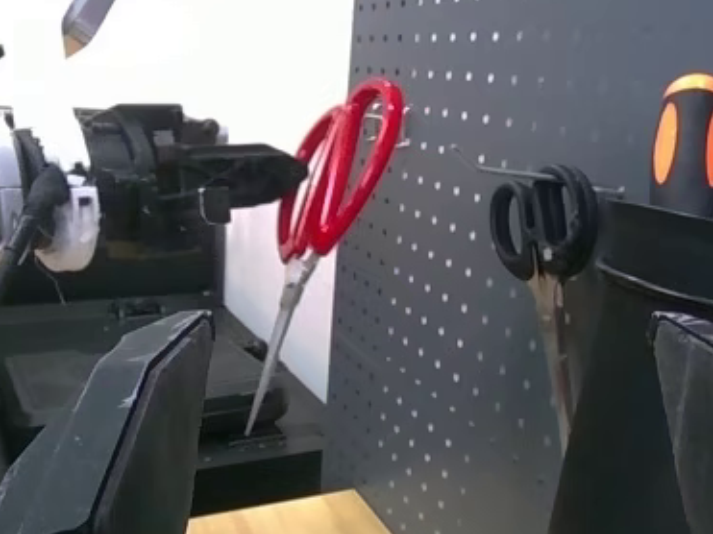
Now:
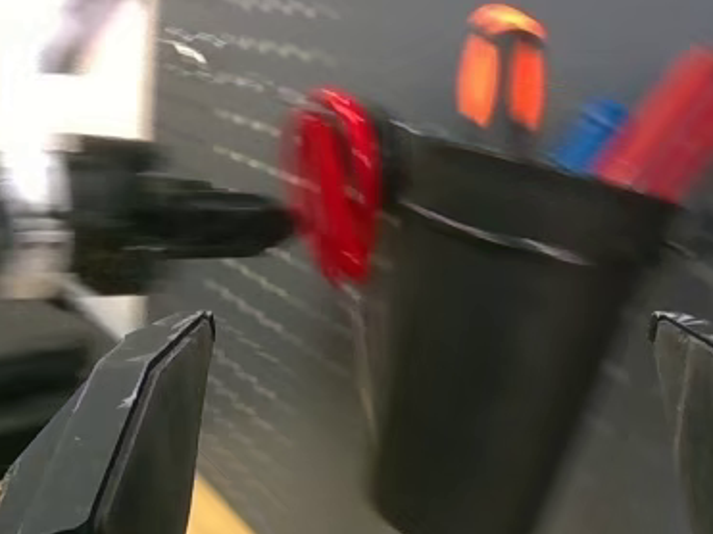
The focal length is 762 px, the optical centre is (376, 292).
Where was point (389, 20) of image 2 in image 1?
[571, 85]
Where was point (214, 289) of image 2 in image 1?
[396, 337]
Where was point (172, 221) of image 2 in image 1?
moved
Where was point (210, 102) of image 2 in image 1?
[398, 166]
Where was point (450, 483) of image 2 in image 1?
[633, 533]
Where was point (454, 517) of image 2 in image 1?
out of view
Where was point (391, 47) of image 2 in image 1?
[573, 110]
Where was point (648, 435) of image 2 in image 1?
out of view
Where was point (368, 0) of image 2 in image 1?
[550, 67]
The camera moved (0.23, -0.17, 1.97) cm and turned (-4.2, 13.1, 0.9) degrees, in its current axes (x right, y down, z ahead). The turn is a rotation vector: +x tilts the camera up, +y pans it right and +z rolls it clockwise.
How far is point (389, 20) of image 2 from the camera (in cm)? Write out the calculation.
In image 1: (571, 85)
Lens distortion: small
Corrected for the turn = (571, 85) rotated by (4.2, -13.1, -0.9) degrees = (391, 29)
Shift in y = 29 - 20 = 9 px, too small to triangulate
Depth by eye ≈ 38.1 cm
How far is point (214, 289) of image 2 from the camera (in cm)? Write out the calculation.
In image 1: (396, 337)
Lens distortion: small
Corrected for the turn = (396, 337) rotated by (4.2, -13.1, -0.9) degrees = (220, 282)
Shift in y = 282 - 289 = -7 px, too small to triangulate
Depth by eye ≈ 54.4 cm
